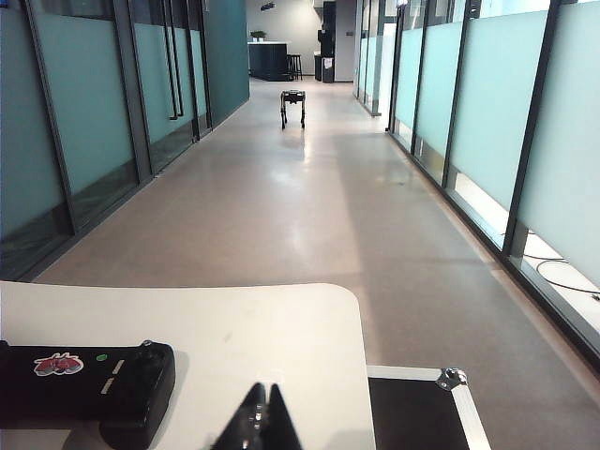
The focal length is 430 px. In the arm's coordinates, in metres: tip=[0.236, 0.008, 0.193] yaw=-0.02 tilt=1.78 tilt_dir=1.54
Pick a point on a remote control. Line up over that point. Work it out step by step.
Remote control: pixel (54, 388)
Spot straight below the gripper: below the picture
Error right in the picture ≈ -0.219 m
Error up in the picture ≈ 0.231 m
Picture right, in the arm's axes = (cos(yaw), sin(yaw)) = (cos(-0.02), sin(-0.02)) = (1.000, -0.020)
Picture up, in the arm's axes = (-sin(yaw), cos(yaw)) = (0.020, 1.000)
Move = error right * picture right + error up * picture up = -0.219 * (1.000, -0.020) + 0.231 * (0.020, 1.000) = (-0.214, 0.235) m
New position = tip + move = (0.236, 0.008) + (-0.214, 0.235) = (0.022, 0.243) m
Length of the move = sqrt((-0.214)^2 + 0.235^2) = 0.318 m
Lined up to begin with (within 0.02 m)? 0.318 >= 0.02, so no
